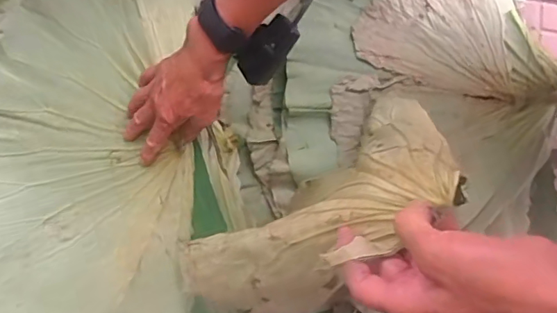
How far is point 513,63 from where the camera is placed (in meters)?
0.644

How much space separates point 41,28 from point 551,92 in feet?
2.132

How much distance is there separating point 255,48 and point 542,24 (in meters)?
0.509

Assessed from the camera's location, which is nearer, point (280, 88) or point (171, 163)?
point (171, 163)

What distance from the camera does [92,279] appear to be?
1.877 ft

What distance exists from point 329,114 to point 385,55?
0.111 metres

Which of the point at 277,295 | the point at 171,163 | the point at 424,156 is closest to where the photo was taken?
the point at 424,156

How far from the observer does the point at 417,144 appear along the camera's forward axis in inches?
16.26

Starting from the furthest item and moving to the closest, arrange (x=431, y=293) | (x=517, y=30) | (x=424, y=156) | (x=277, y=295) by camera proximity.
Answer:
(x=517, y=30) → (x=277, y=295) → (x=424, y=156) → (x=431, y=293)

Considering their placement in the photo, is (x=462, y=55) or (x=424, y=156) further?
(x=462, y=55)

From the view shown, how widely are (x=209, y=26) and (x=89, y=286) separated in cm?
31.7

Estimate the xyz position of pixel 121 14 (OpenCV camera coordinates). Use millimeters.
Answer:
(-205, -186, 647)

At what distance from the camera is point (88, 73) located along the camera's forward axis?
2.080ft

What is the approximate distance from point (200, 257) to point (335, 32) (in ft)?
1.156

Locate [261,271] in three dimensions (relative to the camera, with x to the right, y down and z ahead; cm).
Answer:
(-1.5, 10.3, 46.6)

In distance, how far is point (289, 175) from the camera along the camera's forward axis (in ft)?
2.129

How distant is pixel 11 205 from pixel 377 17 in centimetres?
51.8

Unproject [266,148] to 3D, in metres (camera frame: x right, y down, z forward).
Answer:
(-0.016, -0.012, 0.671)

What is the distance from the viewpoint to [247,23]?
447 mm

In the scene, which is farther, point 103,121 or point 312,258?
point 103,121

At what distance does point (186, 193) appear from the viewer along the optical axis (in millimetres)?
585

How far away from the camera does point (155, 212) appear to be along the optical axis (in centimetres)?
57.8

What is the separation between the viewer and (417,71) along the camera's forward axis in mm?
651
